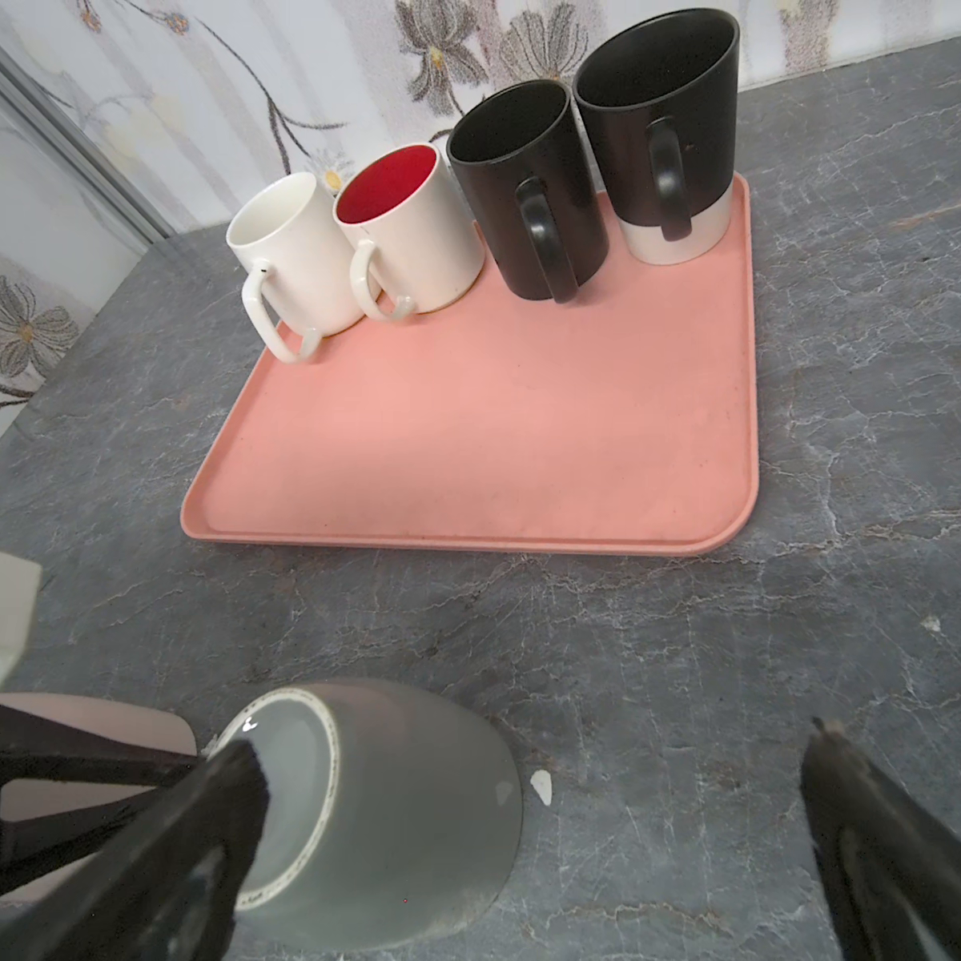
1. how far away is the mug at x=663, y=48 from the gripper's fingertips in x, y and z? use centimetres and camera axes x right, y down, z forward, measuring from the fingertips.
(7.7, -27.4, 21.9)
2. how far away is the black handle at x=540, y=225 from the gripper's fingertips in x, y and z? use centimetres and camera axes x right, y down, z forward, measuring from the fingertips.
(0.6, -17.2, 20.4)
